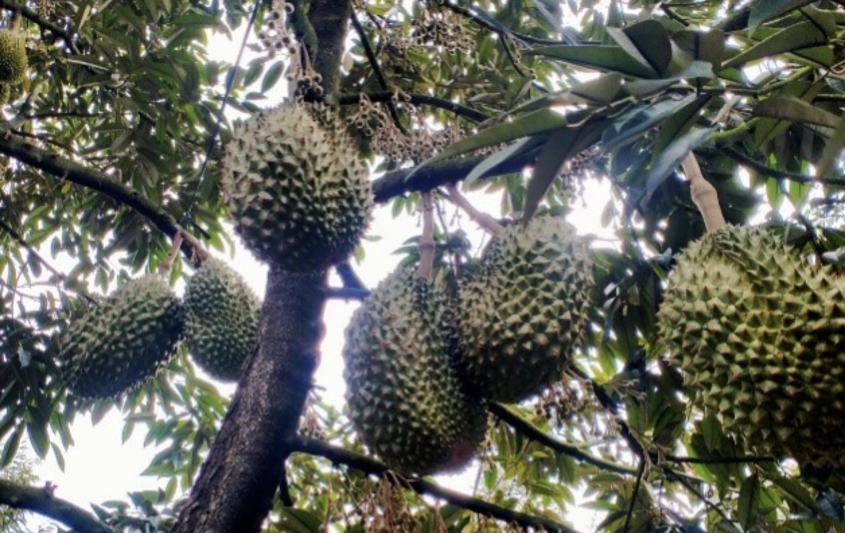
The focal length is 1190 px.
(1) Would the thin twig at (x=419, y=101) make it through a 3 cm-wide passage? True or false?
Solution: true
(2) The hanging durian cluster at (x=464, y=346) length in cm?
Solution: 35
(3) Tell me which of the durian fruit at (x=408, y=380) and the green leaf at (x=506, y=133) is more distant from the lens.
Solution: durian fruit
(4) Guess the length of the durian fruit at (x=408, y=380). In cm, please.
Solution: 23
